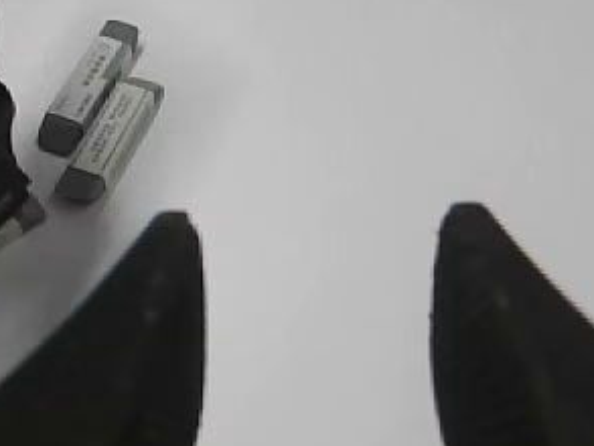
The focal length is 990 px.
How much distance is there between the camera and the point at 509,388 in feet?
0.29

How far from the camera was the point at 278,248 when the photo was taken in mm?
361

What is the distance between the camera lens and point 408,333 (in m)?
0.35

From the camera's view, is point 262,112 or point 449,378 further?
point 262,112

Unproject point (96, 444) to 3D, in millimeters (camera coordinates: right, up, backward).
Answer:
(-14, -16, -76)

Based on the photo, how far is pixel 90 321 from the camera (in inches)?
3.67

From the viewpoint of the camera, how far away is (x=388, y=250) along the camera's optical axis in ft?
1.18

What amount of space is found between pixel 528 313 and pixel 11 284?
0.29 metres

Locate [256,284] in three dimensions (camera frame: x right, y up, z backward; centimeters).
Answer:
(-1.4, -2.1, -35.4)

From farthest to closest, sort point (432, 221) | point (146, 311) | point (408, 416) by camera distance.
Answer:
point (432, 221)
point (408, 416)
point (146, 311)

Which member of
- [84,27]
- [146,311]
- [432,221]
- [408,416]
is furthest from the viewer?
[84,27]

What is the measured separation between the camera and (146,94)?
0.38m

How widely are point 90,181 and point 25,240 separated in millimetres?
30

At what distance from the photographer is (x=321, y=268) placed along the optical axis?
35.7 centimetres

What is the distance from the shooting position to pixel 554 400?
0.265 feet

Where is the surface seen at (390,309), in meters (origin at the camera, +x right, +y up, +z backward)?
(0.032, -0.029, -0.350)

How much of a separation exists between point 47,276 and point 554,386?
0.29 metres

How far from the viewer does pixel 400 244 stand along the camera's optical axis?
1.189ft

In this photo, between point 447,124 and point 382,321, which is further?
point 447,124

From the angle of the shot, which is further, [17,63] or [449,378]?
[17,63]

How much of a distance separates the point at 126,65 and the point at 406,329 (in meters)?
0.15

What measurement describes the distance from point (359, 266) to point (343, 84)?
0.08 m

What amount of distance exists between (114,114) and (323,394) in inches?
5.15
